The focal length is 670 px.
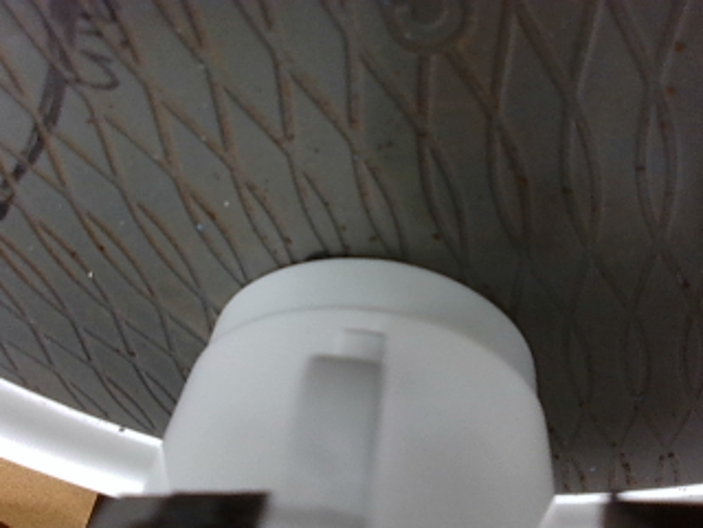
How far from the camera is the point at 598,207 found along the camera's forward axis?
0.325 feet

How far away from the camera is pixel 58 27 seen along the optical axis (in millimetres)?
89

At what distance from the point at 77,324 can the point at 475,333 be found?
8.1 centimetres

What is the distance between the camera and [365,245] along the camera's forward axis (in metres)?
0.111

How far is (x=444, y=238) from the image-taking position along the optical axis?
107 mm

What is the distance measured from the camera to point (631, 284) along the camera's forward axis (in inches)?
4.30

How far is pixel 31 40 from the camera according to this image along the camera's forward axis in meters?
0.091

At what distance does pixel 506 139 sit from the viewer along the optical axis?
93 millimetres

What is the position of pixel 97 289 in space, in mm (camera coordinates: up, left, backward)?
(-5, 50, -129)

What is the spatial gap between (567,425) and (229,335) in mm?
73

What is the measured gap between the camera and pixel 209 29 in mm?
86

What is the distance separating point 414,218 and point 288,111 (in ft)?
0.085

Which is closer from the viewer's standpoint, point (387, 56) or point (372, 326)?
point (387, 56)

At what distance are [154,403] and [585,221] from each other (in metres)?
0.105

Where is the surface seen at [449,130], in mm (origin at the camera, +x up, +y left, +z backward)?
(18, -12, -93)

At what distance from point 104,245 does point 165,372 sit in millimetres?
38

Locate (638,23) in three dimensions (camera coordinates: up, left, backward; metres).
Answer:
(0.028, -0.032, -0.079)

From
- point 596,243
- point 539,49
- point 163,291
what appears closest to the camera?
point 539,49

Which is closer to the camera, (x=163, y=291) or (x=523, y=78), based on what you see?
(x=523, y=78)

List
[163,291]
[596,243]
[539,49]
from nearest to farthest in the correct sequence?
[539,49] < [596,243] < [163,291]

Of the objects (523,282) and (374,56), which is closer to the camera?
(374,56)

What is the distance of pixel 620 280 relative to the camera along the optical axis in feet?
0.357
